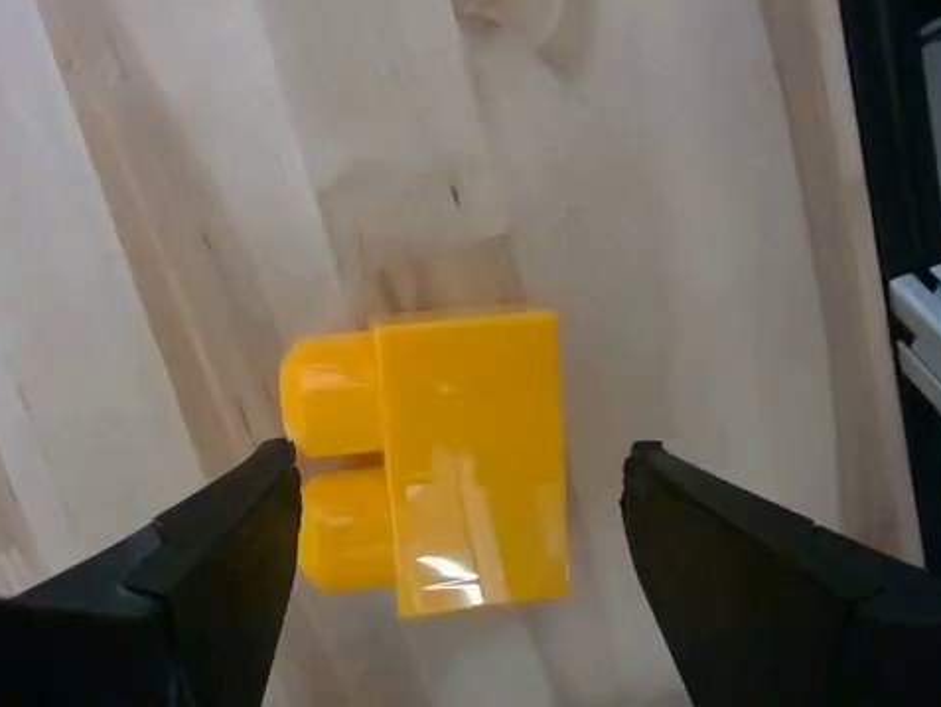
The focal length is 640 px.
[request] How much must you move, and which ways, to put your fingers on the yellow block located at (429,390)?
[reply] left: 0.2 inches, up: 0.2 inches and forward: 0.8 inches
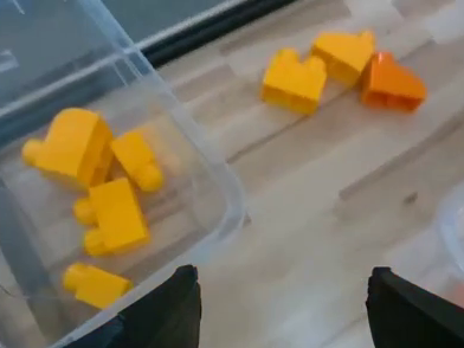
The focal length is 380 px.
[request] How much must you move, and which ways, to put your fingers on the small yellow block located at (96,285)?
[reply] left: 5.9 inches, down: 4.8 inches and forward: 8.1 inches
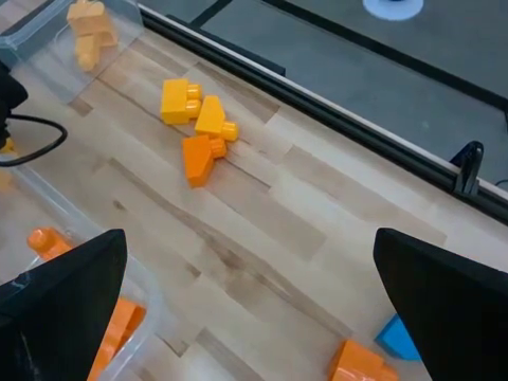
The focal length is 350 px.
[request] How much must you move, and which ways, to put your fingers on the blue block located at (393,339)?
[reply] right: 6.2 inches, down: 8.2 inches and forward: 6.8 inches
